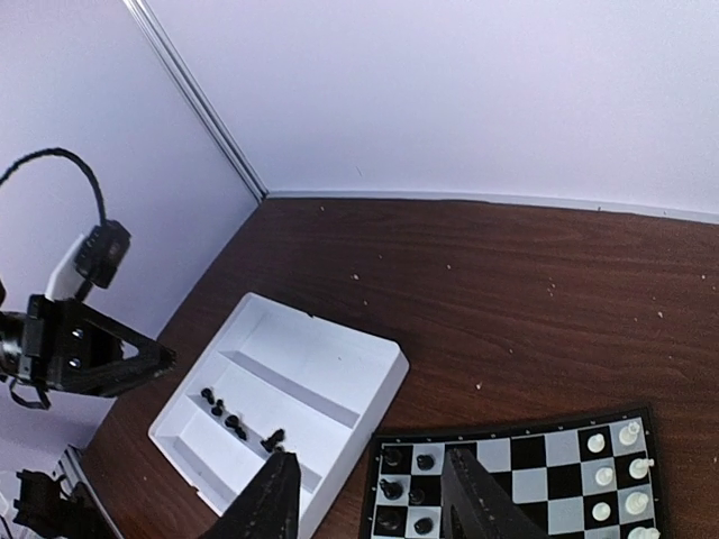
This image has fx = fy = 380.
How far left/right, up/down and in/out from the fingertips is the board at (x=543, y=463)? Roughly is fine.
You'd move 16 cm to the right, 19 cm down and 13 cm forward.
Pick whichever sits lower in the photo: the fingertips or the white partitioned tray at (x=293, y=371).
The fingertips are lower in the photo.
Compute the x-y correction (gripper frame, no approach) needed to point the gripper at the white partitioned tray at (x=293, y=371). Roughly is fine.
The sideways and vertical offset from the gripper's axis to the white partitioned tray at (x=293, y=371) is 10 cm to the left and 23 cm down.
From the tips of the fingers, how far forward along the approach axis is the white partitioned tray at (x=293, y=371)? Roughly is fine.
Close to 32 cm.
